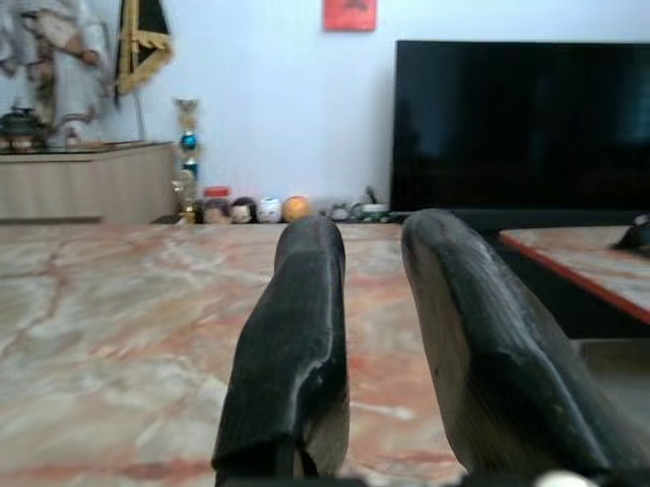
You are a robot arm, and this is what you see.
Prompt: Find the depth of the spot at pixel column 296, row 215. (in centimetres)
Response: 158.9 cm

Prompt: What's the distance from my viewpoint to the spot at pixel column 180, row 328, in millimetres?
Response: 497 mm

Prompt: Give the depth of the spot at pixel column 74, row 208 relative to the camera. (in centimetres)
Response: 108.4 cm

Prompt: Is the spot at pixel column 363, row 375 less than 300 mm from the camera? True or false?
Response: false

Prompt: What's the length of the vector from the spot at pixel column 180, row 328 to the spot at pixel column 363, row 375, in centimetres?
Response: 23.6 cm

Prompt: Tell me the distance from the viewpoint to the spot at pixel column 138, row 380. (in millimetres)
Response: 393 mm

